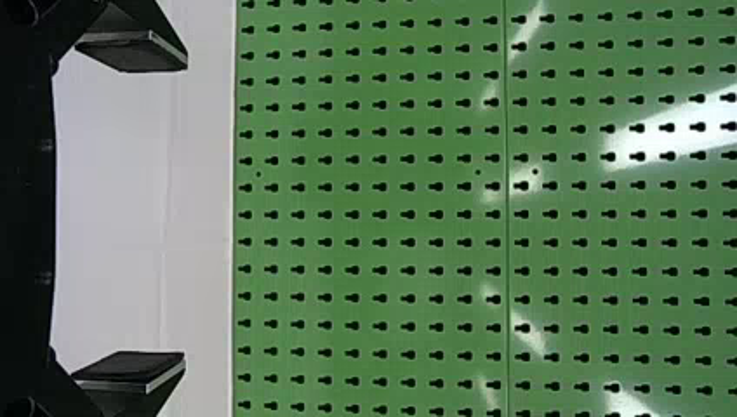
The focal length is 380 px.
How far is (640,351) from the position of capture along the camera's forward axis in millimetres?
593

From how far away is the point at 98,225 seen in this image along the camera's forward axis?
1.275 ft

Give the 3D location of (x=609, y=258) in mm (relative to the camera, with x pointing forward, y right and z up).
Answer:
(600, 385, -74)

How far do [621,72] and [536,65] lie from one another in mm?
134

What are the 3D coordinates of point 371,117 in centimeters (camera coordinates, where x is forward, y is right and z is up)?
(62.5, 0.1, 15.8)

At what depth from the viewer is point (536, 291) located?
0.61 metres

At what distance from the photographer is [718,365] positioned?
0.58 metres

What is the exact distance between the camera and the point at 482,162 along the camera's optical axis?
0.61 meters

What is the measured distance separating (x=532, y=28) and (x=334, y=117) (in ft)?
1.17

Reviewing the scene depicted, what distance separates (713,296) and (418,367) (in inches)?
18.94

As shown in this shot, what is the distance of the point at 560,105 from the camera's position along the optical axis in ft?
1.97

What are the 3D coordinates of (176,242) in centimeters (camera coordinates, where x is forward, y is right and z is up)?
(52.4, -27.2, -4.3)

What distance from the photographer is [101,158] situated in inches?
15.52

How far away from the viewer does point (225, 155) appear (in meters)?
0.66

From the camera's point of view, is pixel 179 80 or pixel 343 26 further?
pixel 343 26

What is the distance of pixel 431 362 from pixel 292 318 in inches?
9.62

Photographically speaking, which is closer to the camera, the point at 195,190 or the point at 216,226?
the point at 195,190

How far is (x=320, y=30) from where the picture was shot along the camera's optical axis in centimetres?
63.6

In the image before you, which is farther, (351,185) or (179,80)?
(351,185)

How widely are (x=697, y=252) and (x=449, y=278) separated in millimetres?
394

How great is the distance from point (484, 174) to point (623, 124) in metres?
0.23
